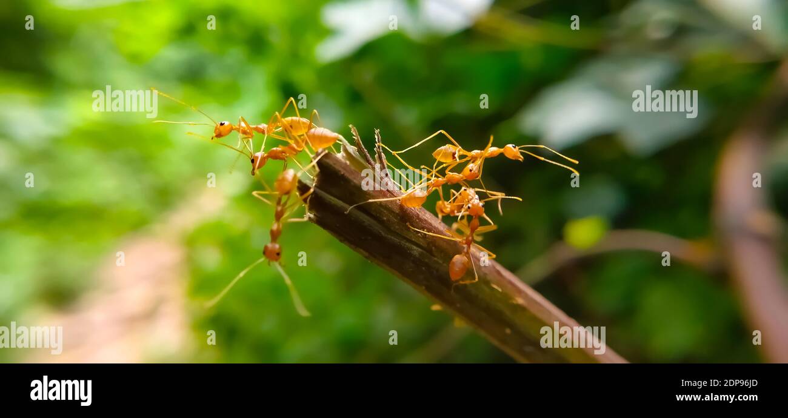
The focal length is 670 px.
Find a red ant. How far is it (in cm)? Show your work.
Position in the image: (473, 155)
Opposite edges: (391, 151), (577, 162)
Size in pixels = sqrt((577 - 391)^2 + (162 - 151)^2) = 186 px
True size ≈ 1.6 cm
Distance = focal length * true size / size in pixels = 670 * 1.6 / 186 = 5.8 cm
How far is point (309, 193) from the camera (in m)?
0.04
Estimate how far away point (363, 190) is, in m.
0.04
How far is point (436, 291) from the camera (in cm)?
4.4
